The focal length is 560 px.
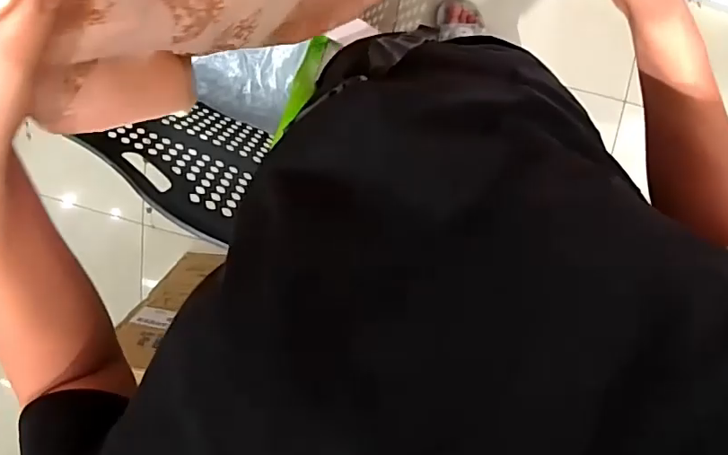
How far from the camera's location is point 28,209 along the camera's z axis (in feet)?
0.89

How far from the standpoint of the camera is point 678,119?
33.6 centimetres

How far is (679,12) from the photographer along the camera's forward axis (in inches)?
11.81

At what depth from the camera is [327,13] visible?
23.97 inches

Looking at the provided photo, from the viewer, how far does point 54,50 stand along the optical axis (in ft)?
0.77

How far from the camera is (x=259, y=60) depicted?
1.22 meters

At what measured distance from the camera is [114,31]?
272 mm

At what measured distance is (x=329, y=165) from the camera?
29.6 centimetres
